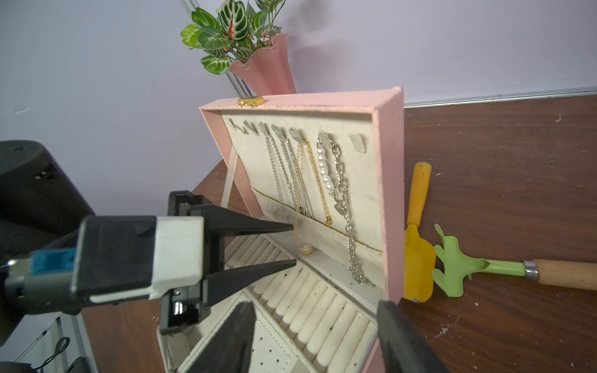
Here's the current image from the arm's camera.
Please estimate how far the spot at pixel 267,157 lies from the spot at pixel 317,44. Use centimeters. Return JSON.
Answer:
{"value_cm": 43.5}
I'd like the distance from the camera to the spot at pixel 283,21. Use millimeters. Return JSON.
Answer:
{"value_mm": 547}
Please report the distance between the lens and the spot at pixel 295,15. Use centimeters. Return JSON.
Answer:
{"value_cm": 52.0}
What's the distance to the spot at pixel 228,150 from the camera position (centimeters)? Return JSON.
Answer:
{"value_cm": 29.4}
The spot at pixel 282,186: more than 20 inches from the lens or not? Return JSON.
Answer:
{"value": false}
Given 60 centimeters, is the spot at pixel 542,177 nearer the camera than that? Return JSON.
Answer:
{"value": true}
